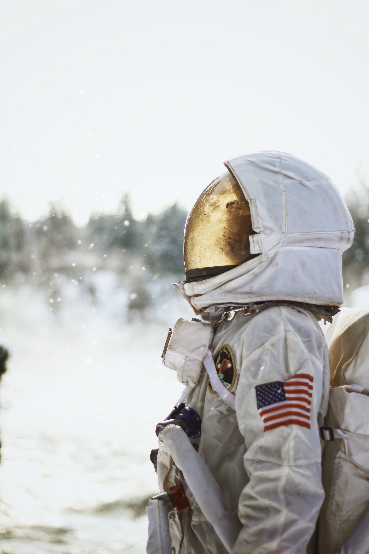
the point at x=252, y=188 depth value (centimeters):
117.1
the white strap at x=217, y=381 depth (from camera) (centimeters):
114.6
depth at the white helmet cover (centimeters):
114.6
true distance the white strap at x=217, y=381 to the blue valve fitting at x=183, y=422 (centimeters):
11.8
